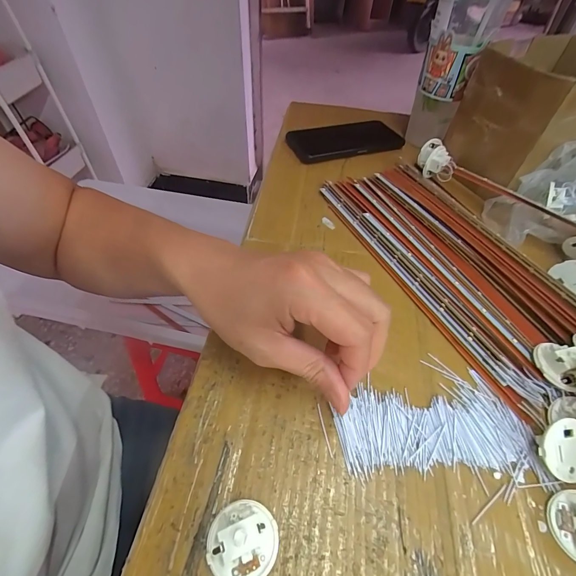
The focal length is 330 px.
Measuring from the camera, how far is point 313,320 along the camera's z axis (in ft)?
0.58

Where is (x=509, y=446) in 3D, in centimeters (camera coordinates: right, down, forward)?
(15.2, 10.9, 22.5)

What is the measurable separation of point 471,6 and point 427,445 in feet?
1.45

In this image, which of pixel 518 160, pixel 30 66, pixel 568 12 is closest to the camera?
pixel 518 160

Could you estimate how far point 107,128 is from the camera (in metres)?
1.38

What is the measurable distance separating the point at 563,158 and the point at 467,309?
0.22 metres

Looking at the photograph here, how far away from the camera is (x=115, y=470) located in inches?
13.64

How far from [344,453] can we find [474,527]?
0.275 ft

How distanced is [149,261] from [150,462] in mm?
240

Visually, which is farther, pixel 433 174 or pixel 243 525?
pixel 433 174

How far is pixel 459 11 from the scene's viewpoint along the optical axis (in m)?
0.35

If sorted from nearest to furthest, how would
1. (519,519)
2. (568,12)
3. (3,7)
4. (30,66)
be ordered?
(519,519) → (3,7) → (30,66) → (568,12)

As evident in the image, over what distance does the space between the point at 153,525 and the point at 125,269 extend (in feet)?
0.61

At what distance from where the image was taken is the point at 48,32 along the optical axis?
980 mm

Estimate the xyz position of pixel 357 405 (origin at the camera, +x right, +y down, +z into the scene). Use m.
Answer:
(0.050, 0.085, 0.236)

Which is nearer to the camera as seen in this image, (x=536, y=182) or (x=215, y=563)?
(x=215, y=563)

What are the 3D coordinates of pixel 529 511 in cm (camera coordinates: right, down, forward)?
(15.0, 13.9, 20.4)

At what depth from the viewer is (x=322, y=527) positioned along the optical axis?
0.19 m

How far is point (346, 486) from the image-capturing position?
207 mm

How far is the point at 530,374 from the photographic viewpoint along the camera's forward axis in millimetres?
251

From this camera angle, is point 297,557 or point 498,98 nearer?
point 297,557

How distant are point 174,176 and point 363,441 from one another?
158.2 centimetres

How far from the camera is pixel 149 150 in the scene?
1484mm
